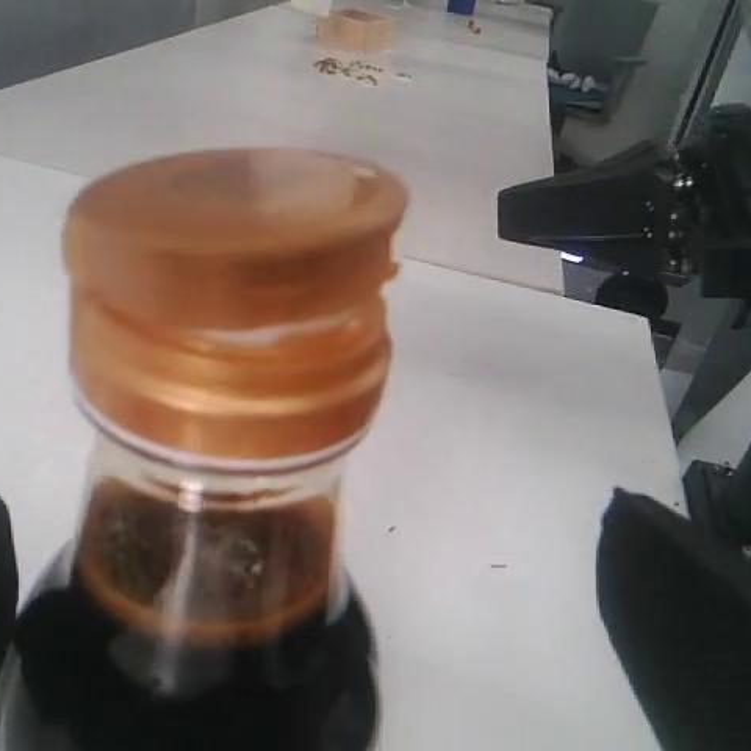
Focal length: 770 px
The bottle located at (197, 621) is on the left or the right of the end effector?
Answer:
Left
